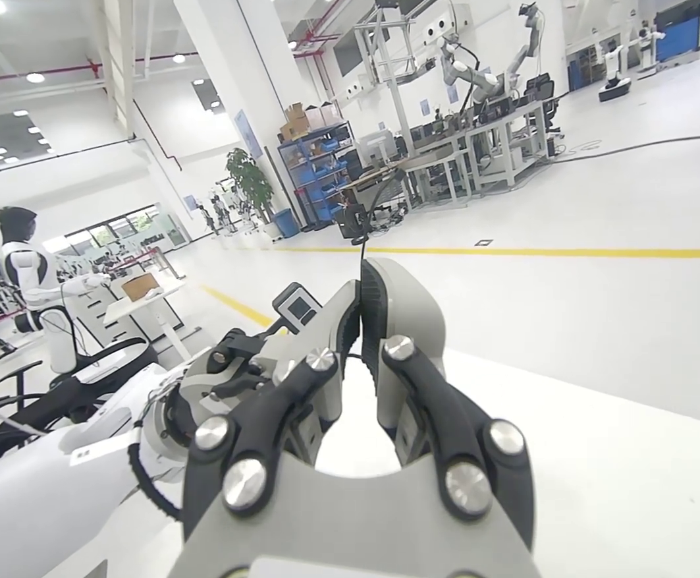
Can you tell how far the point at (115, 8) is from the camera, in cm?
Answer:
529.2 centimeters.
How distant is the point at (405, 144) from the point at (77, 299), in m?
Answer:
4.343 meters.
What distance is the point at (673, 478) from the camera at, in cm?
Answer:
29.8 centimeters.
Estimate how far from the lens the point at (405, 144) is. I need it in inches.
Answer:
169.9 inches.
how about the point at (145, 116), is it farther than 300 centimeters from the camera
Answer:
Yep.
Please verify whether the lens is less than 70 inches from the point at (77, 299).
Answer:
Nope.
